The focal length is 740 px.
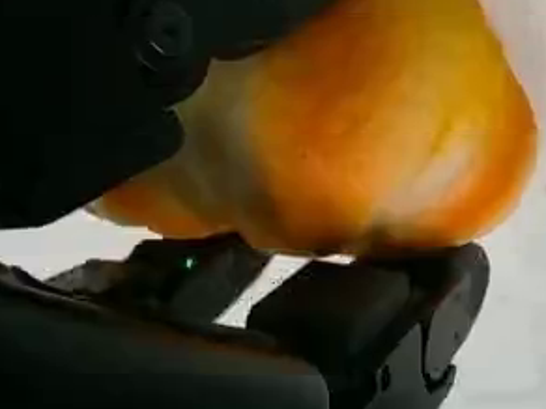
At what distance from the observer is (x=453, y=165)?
0.118 metres

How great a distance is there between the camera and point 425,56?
4.44 inches

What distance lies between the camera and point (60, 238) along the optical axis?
8.55 inches

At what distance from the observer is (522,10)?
0.148 meters

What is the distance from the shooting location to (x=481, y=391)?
298mm

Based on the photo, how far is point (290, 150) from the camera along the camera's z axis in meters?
0.112
